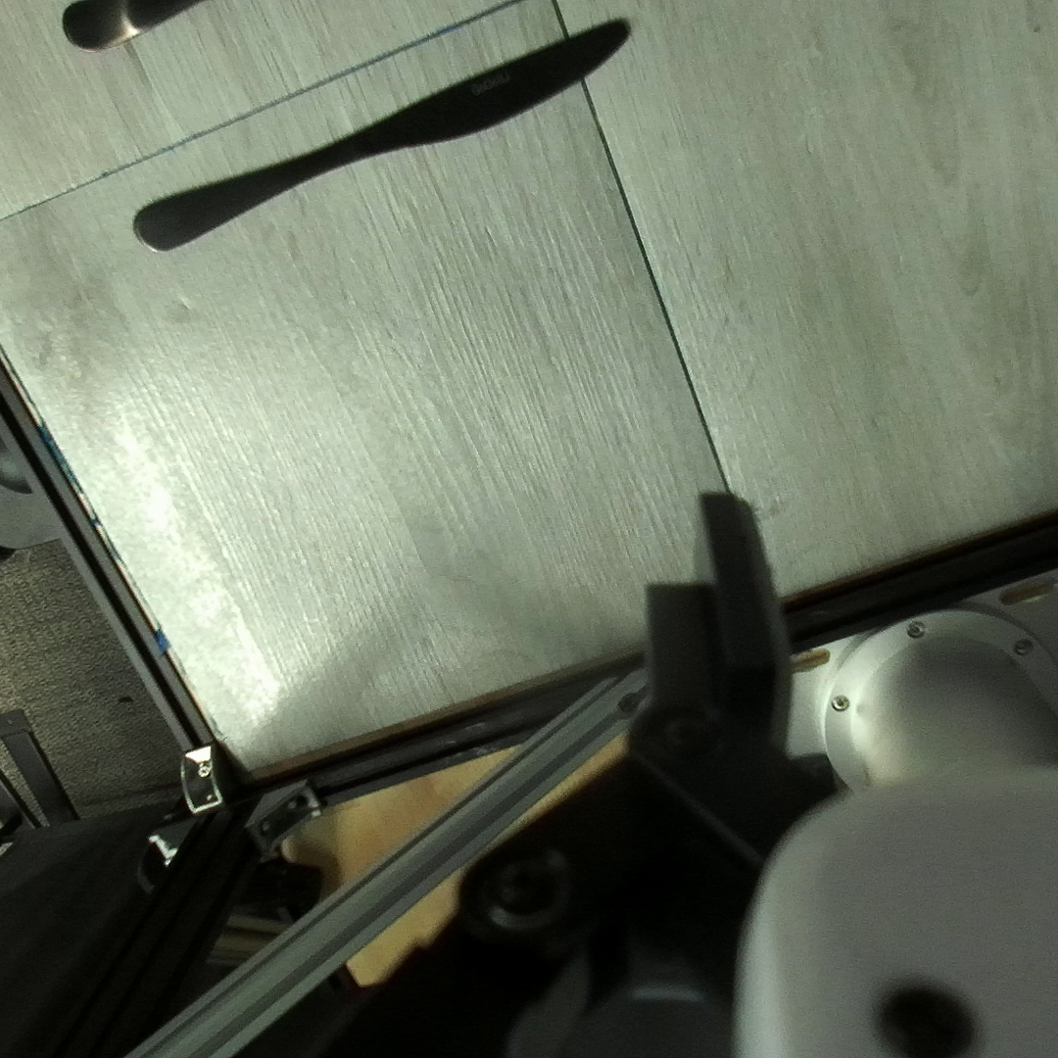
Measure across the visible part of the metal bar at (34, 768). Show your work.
True span ≈ 19.9 cm
Edge pixels: (4, 712), (62, 821)
Span in pixels = sqrt((62 - 4)^2 + (821 - 712)^2) = 123 px
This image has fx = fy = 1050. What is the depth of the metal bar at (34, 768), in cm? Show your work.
Depth = focal length * true span / span in pixels = 1050 * 19.9 / 123 = 169.9 cm
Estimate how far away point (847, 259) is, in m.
0.485
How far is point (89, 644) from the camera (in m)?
1.600
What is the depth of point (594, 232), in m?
0.483
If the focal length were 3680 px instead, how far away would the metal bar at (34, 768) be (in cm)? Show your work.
Depth = focal length * true span / span in pixels = 3680 * 19.9 / 123 = 595.4 cm
